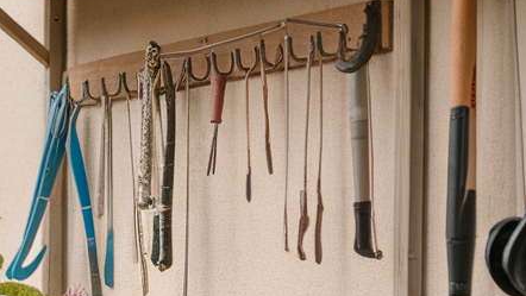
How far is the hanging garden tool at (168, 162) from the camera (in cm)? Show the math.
Opposite edges: (166, 63), (161, 271)
Real span parallel to the image plane ≈ 38.0 cm
Span in pixels = √((166 − 161)² + (271 − 63)²) = 208 px
Focal length ≈ 1630 px
Depth = focal length × real span / span in pixels = 1630 × 38.0 / 208 = 297.8 cm
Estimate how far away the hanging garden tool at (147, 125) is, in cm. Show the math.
Opposite edges: (150, 41), (143, 209)
Real span parallel to the image plane ≈ 30.7 cm
Span in pixels = √((150 − 143)² + (209 − 41)²) = 168 px
Depth = focal length × real span / span in pixels = 1630 × 30.7 / 168 = 297.9 cm
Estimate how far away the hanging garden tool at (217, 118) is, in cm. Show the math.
Opposite edges: (213, 49), (208, 175)
Real span parallel to the image plane ≈ 21.8 cm
Span in pixels = √((213 − 208)² + (175 − 49)²) = 126 px
Depth = focal length × real span / span in pixels = 1630 × 21.8 / 126 = 282.0 cm
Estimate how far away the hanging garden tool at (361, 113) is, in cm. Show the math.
Opposite edges: (366, 4), (366, 257)
Real span parallel to the image plane ≈ 38.2 cm
Span in pixels = 257 − 4 = 253 px
Depth = focal length × real span / span in pixels = 1630 × 38.2 / 253 = 246.1 cm
